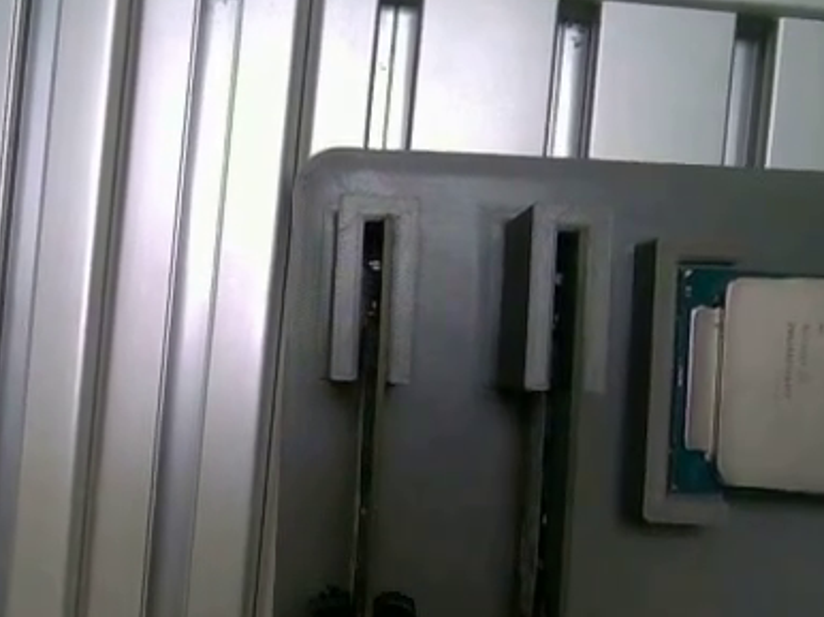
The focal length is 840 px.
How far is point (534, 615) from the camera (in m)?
0.179
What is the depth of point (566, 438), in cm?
17.4
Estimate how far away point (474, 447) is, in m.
0.184
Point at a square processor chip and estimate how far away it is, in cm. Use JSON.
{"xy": [807, 374], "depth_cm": 17.1}
